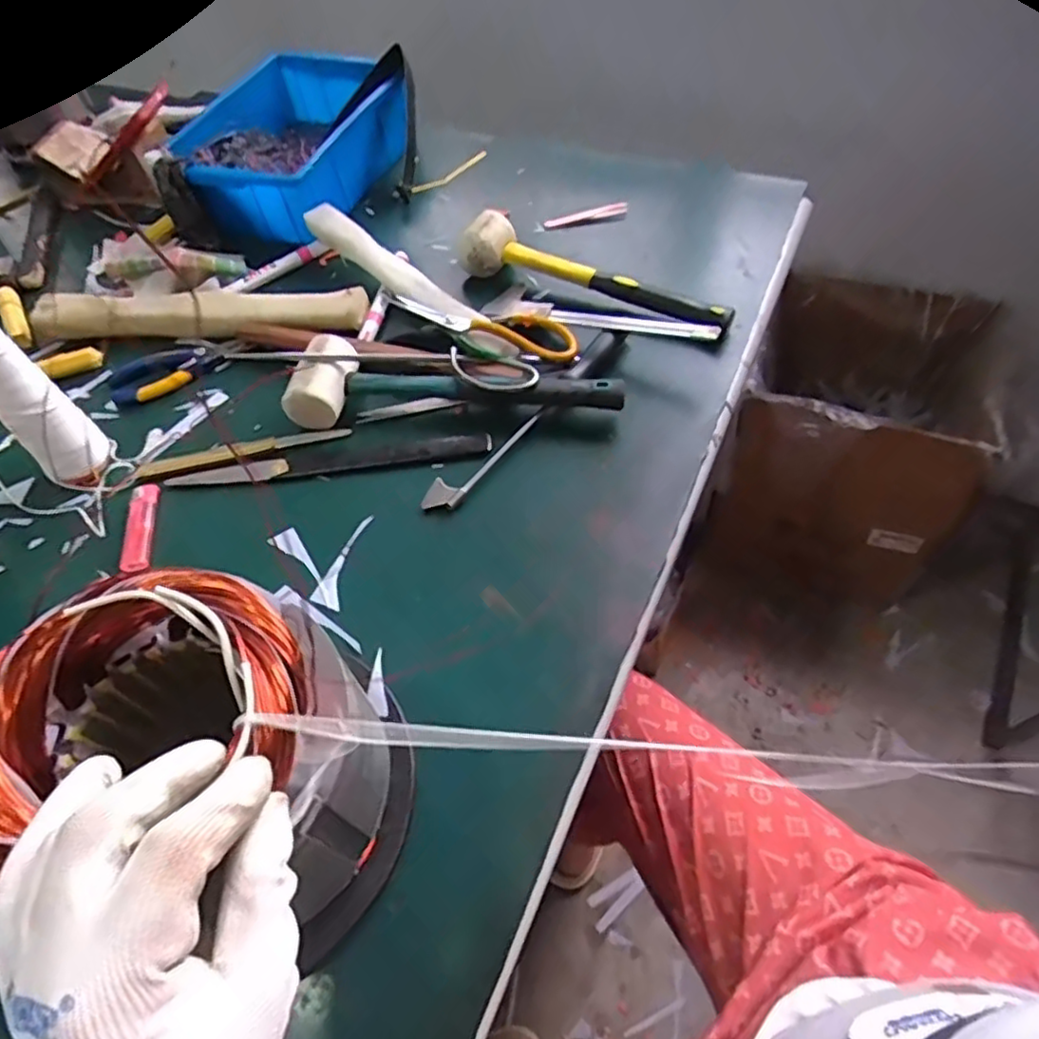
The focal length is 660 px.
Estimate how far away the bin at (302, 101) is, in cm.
80.2
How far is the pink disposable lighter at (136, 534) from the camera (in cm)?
52.6
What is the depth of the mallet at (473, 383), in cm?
56.7
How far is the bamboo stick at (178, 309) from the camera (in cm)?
65.2
